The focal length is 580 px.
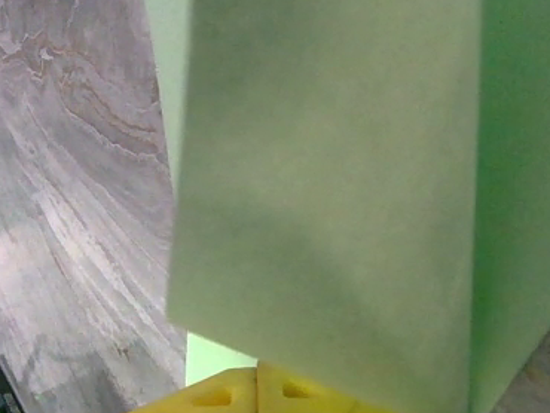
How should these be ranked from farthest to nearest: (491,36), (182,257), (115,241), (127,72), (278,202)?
(115,241)
(127,72)
(182,257)
(278,202)
(491,36)

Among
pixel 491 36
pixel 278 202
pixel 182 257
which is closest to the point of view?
pixel 491 36

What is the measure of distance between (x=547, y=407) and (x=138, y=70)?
0.298ft

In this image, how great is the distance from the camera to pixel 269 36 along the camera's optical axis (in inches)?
2.70

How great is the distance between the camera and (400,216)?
0.062 m

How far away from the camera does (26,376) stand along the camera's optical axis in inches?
15.11

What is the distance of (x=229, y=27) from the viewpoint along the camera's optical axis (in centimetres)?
7.4

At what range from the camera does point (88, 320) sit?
0.203 metres

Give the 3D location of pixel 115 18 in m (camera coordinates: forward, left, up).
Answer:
(0.118, 0.033, 0.039)

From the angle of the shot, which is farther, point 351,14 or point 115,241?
point 115,241

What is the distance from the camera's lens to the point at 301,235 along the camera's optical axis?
7.4cm

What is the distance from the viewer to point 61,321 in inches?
9.49

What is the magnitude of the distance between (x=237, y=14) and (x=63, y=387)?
0.839ft

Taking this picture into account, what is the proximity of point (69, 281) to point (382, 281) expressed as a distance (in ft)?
0.564

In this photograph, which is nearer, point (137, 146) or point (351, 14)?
point (351, 14)

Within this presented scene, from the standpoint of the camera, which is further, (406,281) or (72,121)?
(72,121)

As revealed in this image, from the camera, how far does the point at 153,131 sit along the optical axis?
0.116m

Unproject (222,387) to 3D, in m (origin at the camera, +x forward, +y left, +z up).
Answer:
(0.084, 0.008, -0.026)

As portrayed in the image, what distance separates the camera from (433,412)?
0.228 feet

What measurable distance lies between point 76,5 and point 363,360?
10.8cm

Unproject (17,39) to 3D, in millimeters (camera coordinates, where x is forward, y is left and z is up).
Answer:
(186, 86, 56)

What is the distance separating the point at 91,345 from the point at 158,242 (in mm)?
98
